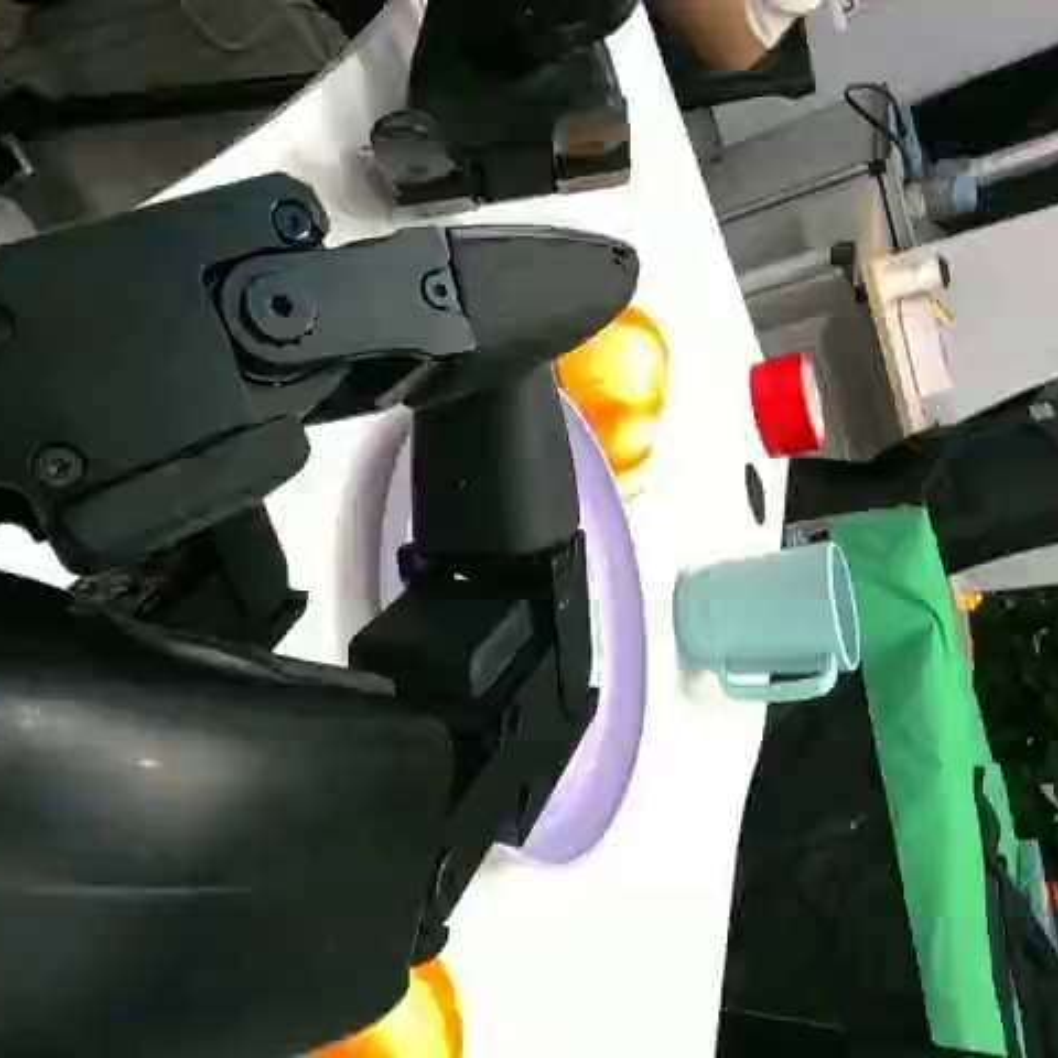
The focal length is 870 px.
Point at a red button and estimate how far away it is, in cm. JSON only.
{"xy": [783, 404], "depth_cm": 77.4}
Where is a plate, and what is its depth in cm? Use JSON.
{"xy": [609, 664], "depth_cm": 40.8}
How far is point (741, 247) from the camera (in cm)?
203.8
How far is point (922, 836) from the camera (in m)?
0.830
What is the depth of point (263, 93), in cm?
114.4
